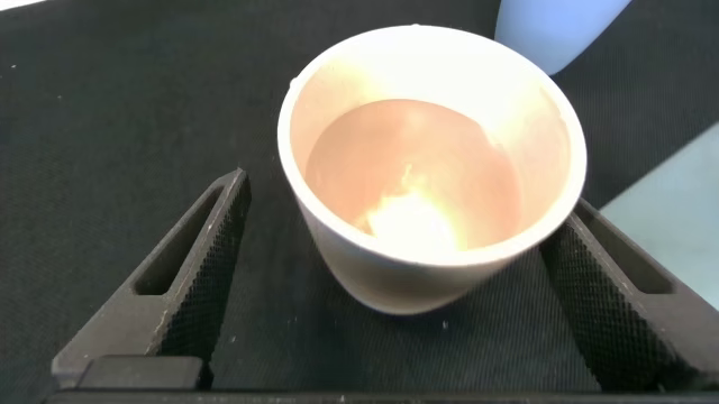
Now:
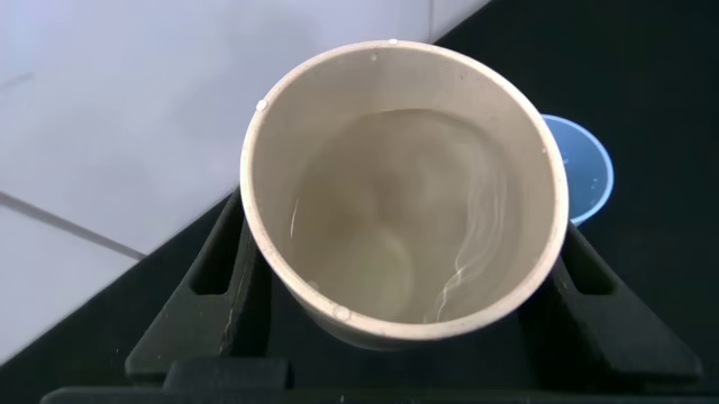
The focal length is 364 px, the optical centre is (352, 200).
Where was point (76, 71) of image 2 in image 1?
out of view
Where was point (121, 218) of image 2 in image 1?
out of view
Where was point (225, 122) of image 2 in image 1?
out of view
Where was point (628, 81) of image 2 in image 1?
out of view
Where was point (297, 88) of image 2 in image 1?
moved
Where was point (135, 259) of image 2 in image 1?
out of view
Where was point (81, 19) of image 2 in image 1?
out of view
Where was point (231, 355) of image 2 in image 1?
on the gripper
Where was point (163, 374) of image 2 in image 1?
on the gripper
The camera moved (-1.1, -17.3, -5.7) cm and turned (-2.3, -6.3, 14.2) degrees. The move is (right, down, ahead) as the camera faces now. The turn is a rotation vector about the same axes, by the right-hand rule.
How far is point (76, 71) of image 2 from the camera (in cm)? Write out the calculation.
Same point in image 1: out of view, so can't triangulate
Depth by eye ≈ 20.7 cm
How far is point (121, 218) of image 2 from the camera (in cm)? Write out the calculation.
Same point in image 1: out of view, so can't triangulate
Depth by eye ≈ 29.2 cm
